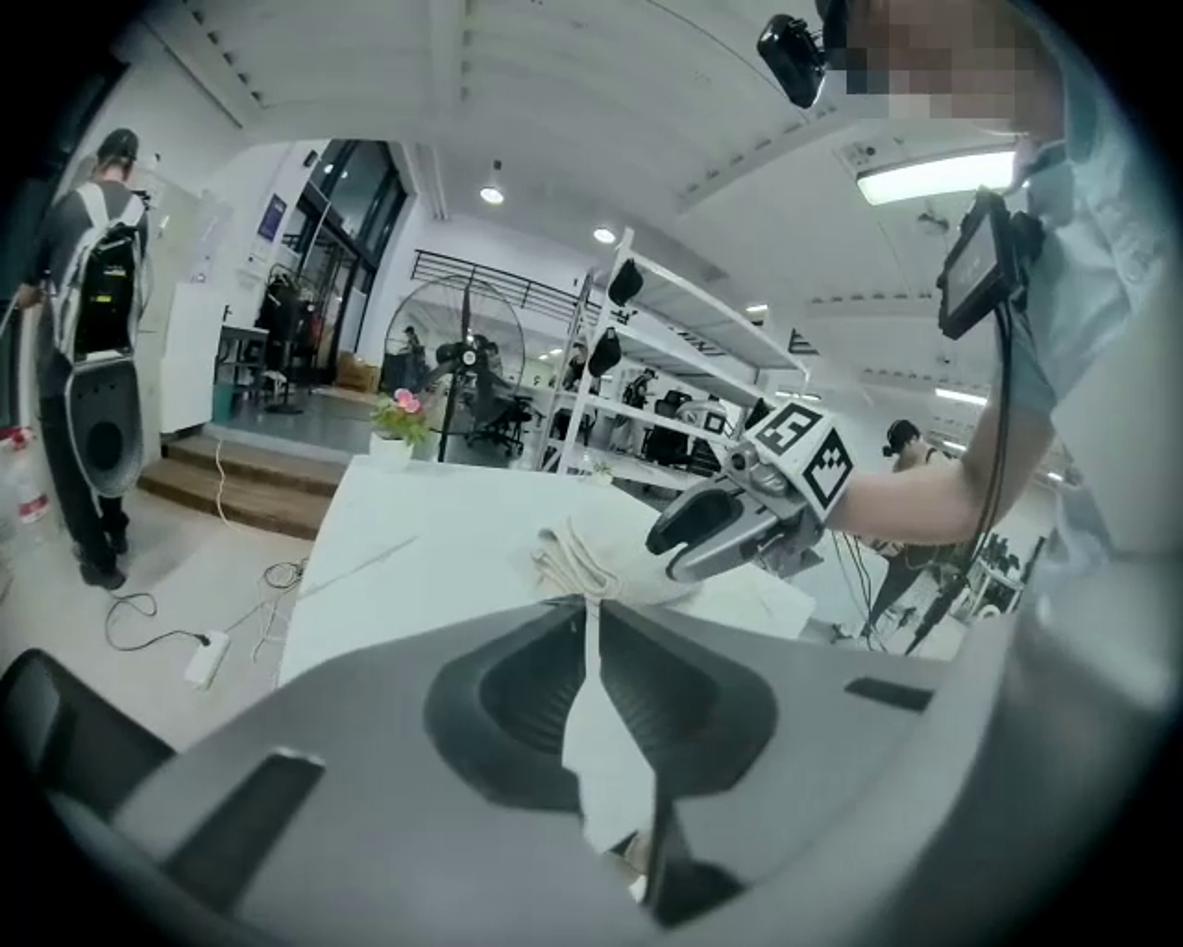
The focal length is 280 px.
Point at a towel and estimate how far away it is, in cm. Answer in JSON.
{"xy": [577, 557], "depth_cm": 38.2}
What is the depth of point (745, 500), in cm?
23.3
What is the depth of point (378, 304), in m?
4.506
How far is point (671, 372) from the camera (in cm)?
222.0
